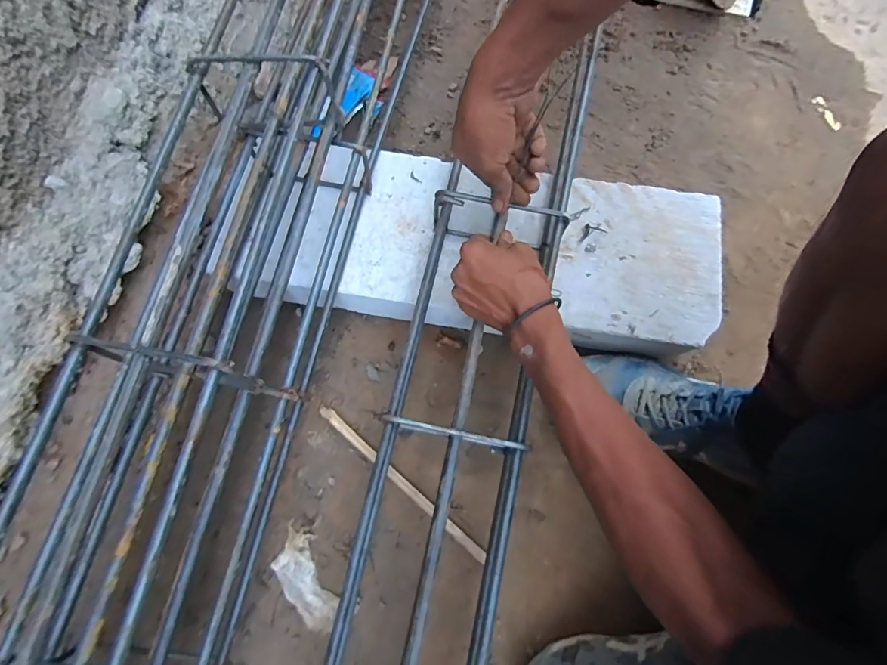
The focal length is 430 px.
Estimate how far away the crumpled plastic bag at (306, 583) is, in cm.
49.3
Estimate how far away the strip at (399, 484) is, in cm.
51.8
